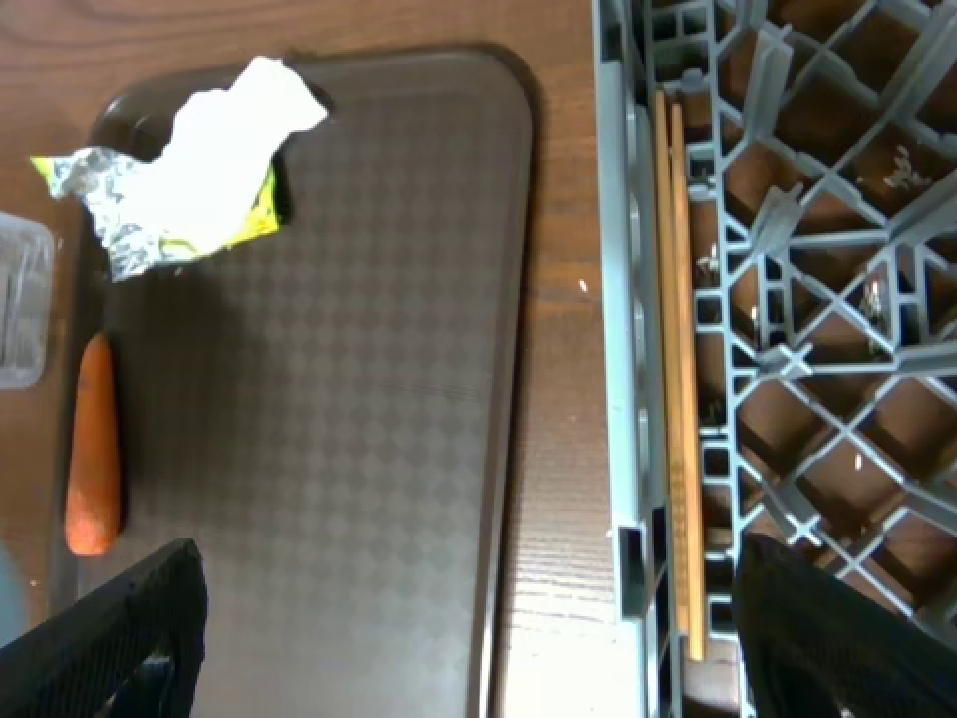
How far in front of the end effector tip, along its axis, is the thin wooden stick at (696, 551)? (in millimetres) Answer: 143 millimetres
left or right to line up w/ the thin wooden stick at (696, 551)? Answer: right
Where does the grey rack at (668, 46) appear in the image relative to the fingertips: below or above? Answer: above
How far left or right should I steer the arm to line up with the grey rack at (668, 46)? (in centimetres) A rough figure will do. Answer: right by 9 centimetres
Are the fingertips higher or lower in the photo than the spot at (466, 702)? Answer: higher
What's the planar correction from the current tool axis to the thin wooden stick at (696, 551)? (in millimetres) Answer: right by 95 millimetres; down by 117 millimetres
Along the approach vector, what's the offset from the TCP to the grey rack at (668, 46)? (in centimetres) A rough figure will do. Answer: 26 centimetres
